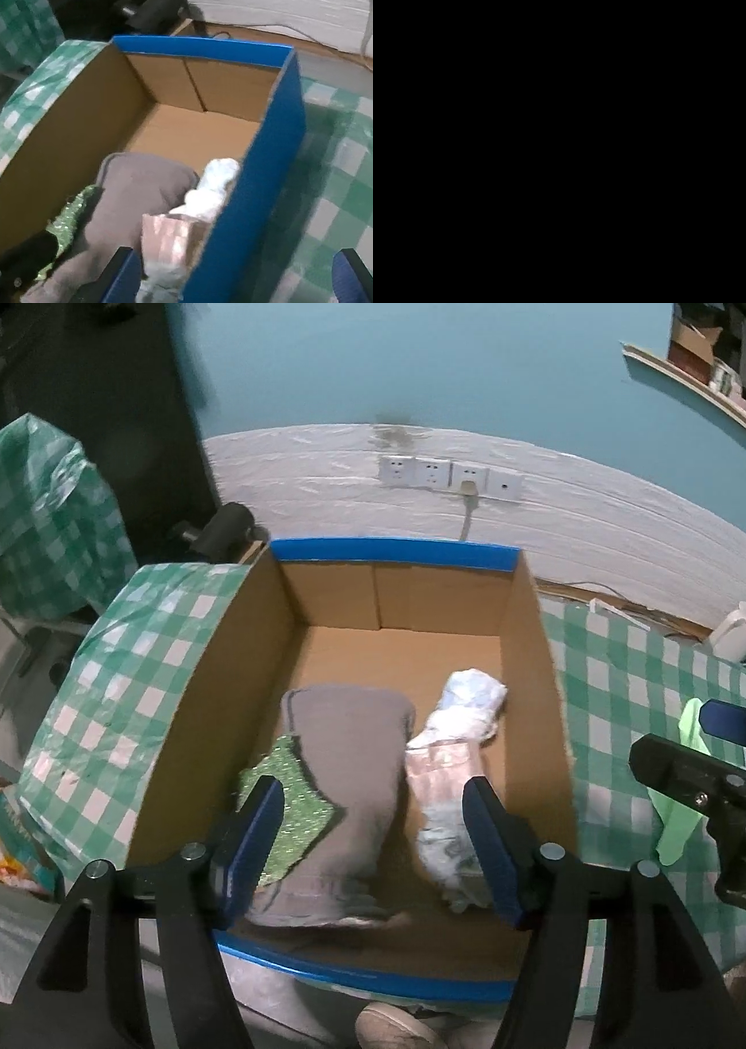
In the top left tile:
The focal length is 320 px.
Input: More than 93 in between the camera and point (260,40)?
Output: no
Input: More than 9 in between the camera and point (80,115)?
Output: yes
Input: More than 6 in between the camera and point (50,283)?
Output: yes
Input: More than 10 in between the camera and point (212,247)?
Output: no
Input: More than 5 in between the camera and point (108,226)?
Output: yes
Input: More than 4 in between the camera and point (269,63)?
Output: yes
